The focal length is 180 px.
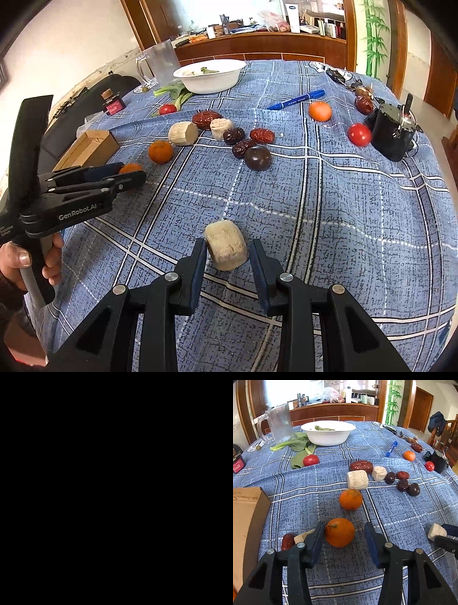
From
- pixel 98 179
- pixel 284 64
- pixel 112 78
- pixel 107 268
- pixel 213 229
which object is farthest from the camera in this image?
pixel 112 78

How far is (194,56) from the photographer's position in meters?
0.819

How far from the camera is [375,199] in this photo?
123 mm

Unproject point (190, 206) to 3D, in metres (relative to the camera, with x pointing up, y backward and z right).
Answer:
(-0.008, -0.170, -0.035)

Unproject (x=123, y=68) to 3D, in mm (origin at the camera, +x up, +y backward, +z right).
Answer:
(1160, -1055, -923)

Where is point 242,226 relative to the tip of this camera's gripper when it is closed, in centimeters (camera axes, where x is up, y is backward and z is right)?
(1.2, -1.8, 1.3)

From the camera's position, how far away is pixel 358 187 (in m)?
0.135

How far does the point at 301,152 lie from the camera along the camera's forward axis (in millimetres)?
177

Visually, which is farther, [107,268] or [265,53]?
[265,53]

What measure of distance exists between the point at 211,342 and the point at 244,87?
0.388 metres

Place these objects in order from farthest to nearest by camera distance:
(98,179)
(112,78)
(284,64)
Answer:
1. (112,78)
2. (284,64)
3. (98,179)

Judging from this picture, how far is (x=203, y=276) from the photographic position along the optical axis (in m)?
0.129

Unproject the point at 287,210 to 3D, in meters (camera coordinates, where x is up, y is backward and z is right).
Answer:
(-0.011, -0.146, 0.053)

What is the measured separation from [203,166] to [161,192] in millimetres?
57

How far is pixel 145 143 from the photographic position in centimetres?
25.4

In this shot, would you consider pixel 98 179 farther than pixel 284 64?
No

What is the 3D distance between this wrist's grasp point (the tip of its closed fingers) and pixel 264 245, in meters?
0.029

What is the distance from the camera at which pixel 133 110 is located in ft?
1.241

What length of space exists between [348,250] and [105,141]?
1.218ft

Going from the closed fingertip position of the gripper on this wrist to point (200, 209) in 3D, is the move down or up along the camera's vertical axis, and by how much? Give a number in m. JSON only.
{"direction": "up", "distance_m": 0.025}

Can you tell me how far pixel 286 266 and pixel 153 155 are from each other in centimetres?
19.2

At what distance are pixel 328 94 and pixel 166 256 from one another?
348 mm

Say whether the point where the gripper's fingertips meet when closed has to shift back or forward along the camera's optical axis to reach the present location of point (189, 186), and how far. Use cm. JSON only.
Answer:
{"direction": "forward", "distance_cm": 5.7}

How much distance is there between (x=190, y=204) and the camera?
6.74 inches

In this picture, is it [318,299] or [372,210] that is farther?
[372,210]

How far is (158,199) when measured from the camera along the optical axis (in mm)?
186

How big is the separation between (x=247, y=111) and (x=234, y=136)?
0.055 metres
